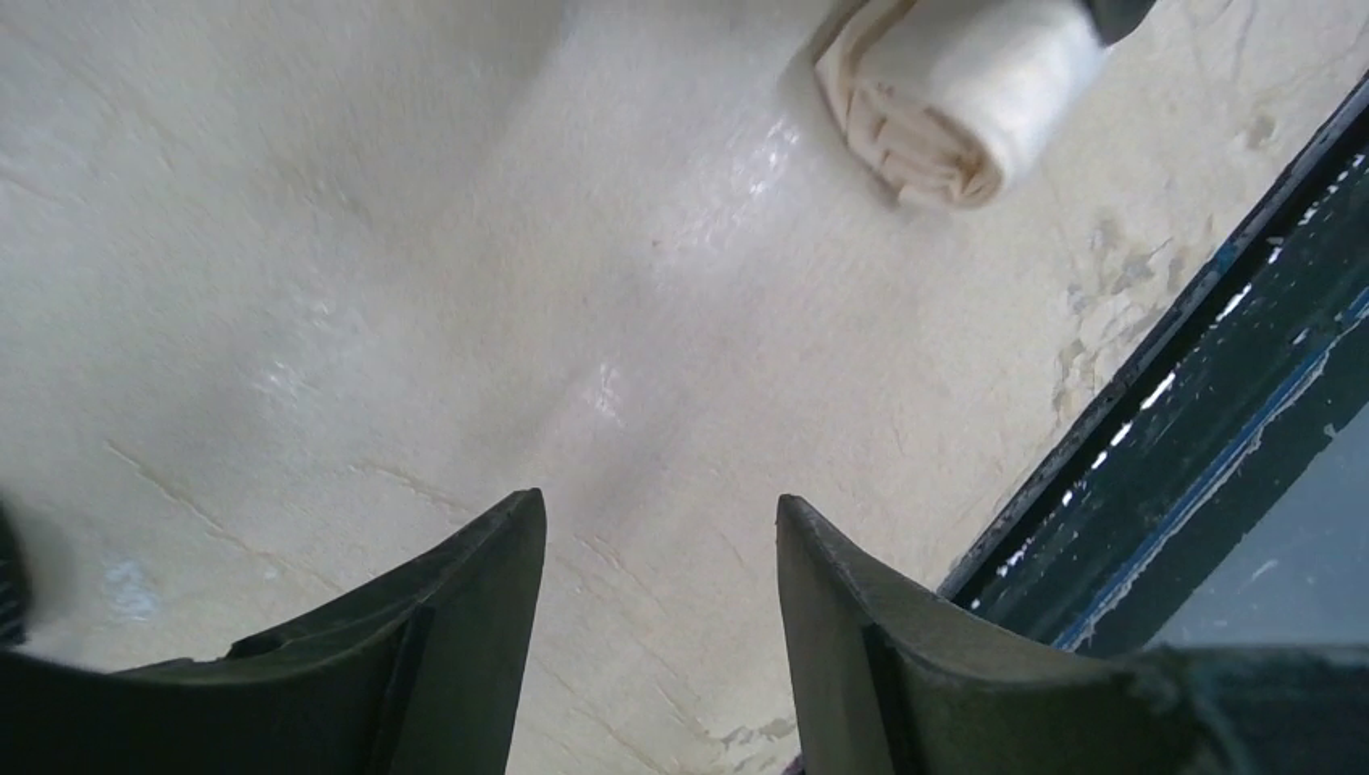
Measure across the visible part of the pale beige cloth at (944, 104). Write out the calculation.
Real size ≈ 6.4 cm
Edges: (828, 104), (1071, 104)
Apparent size = 1071 - 828 = 243 px
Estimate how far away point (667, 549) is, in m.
0.240
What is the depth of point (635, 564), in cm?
23.8
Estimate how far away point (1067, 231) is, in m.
0.246
